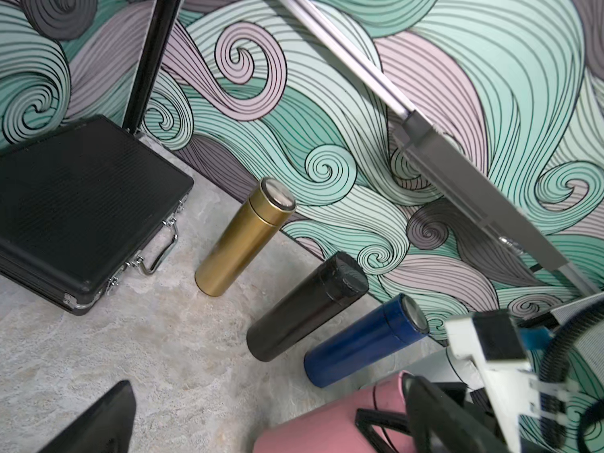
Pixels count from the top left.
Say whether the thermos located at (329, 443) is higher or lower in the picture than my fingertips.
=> lower
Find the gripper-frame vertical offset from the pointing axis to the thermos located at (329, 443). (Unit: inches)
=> down: 8.3 inches
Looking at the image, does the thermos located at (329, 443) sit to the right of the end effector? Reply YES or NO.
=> YES
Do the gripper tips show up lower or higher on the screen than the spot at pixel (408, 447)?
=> higher
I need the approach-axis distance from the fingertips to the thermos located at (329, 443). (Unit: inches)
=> ~3.6 inches
